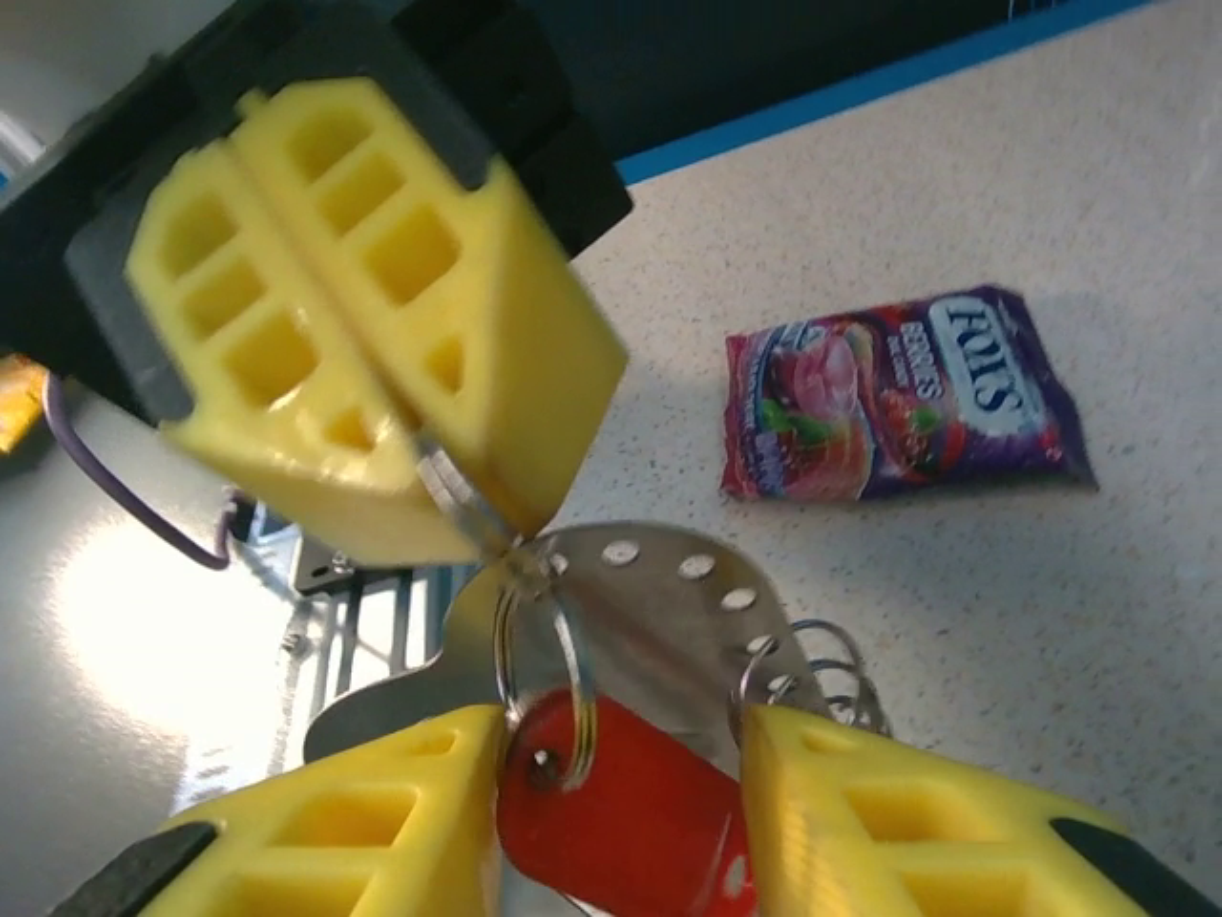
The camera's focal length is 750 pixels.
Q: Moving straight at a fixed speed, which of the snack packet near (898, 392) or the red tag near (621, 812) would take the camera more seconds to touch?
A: the snack packet
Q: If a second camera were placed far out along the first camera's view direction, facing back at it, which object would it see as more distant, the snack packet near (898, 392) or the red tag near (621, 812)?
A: the red tag
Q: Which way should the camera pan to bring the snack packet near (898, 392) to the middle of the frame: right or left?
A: right
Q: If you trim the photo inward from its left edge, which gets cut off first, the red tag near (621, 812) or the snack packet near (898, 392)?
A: the red tag
